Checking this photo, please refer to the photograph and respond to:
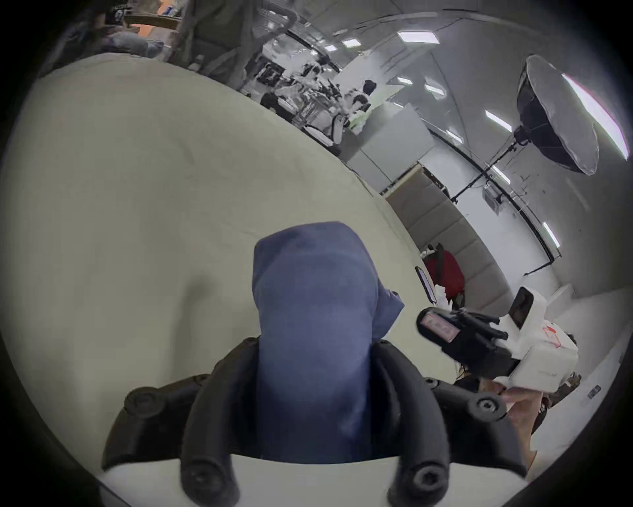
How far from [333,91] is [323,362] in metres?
3.000

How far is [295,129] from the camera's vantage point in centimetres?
70.1

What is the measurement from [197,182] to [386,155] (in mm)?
3415

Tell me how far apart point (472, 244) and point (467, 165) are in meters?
6.760

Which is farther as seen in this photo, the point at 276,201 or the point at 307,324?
the point at 276,201

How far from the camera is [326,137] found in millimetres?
2546

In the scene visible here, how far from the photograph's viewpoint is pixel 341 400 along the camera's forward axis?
0.063m

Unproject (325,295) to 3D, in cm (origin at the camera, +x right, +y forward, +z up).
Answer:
(0.4, 8.5, -1.9)

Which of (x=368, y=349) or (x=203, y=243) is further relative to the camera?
(x=203, y=243)

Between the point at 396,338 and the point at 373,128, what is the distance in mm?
3433

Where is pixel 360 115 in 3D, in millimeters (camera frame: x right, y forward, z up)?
(692, 2418, 2219)

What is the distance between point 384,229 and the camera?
65.0cm

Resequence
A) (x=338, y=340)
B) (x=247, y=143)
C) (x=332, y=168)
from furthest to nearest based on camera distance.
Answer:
(x=332, y=168) → (x=247, y=143) → (x=338, y=340)

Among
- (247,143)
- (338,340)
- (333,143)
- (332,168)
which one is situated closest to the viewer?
(338,340)

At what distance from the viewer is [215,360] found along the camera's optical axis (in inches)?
3.90

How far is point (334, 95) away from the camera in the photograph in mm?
2020

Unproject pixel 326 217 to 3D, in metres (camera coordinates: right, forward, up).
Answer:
(0.017, 0.344, 0.068)

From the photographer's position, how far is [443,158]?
5.548m

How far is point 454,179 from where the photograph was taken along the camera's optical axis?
5.072 meters

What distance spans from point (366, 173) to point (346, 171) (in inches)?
103.32

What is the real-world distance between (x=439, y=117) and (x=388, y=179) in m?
5.733

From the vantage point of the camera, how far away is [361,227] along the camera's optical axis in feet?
1.501

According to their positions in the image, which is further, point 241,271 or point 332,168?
point 332,168
